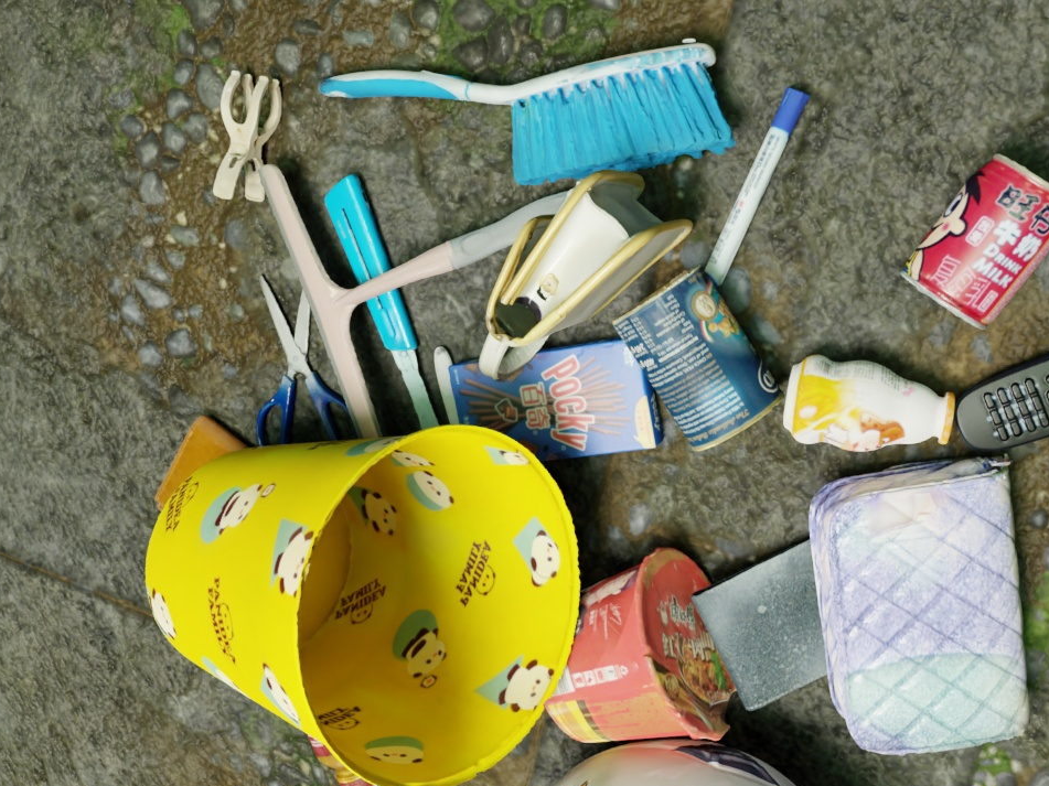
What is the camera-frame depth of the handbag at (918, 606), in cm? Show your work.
Edge pixels: (920, 462), (918, 752)
True span across the line of sight ~ 20.1 cm
Span in the image = sqrt((920 - 918)**2 + (752 - 462)**2) = 290 px
Focal length ~ 1010 px
Depth = focal length * true span / span in the image = 1010 * 20.1 / 290 = 70.0 cm
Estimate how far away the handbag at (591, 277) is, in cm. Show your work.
Edge pixels: (489, 376), (684, 219)
True span across the line of sight ~ 17.0 cm
Span in the image = sqrt((684 - 489)**2 + (376 - 219)**2) = 250 px
Depth = focal length * true span / span in the image = 1010 * 17.0 / 250 = 68.7 cm
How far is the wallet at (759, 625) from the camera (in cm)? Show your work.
Edge pixels: (749, 568), (805, 685)
True span across the line of sight ~ 9.6 cm
Span in the image = sqrt((805 - 749)**2 + (685 - 568)**2) = 130 px
Depth = focal length * true span / span in the image = 1010 * 9.6 / 130 = 74.6 cm
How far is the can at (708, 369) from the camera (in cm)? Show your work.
Edge pixels: (657, 291), (745, 429)
True span across the line of sight ~ 11.5 cm
Span in the image = sqrt((745 - 657)**2 + (429 - 291)**2) = 164 px
Depth = focal length * true span / span in the image = 1010 * 11.5 / 164 = 70.8 cm
